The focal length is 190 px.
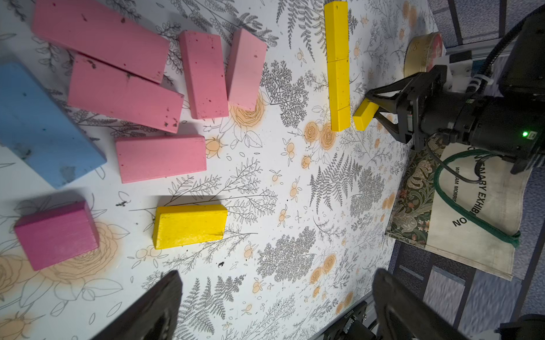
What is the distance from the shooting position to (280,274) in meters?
0.296

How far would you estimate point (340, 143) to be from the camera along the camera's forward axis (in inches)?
12.77

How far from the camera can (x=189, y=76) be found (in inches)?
5.96

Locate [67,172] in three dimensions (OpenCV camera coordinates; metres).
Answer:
(-0.123, 0.001, 0.119)

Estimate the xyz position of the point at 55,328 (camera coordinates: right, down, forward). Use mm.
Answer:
(-155, 106, 143)

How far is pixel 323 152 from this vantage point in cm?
30.1

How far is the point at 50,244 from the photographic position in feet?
0.397

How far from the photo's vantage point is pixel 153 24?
0.140 m

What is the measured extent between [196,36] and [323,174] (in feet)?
0.787

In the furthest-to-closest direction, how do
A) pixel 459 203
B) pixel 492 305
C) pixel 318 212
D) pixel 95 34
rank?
pixel 492 305 > pixel 459 203 > pixel 318 212 > pixel 95 34

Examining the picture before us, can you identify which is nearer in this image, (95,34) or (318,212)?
(95,34)

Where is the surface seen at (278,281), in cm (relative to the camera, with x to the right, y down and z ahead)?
(1.0, 15.8, 29.7)

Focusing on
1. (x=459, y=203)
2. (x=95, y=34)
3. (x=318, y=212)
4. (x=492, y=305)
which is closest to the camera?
(x=95, y=34)

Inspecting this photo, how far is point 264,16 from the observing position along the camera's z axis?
0.192m

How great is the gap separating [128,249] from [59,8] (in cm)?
15.3

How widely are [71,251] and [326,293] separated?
1.358 ft

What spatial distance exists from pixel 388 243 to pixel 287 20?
0.636 meters

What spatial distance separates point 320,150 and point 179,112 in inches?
8.05

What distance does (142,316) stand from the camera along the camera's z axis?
71 millimetres

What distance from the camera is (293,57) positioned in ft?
0.738

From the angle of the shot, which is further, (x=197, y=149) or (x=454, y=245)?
(x=454, y=245)

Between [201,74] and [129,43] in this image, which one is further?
[201,74]

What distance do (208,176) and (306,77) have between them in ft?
0.541
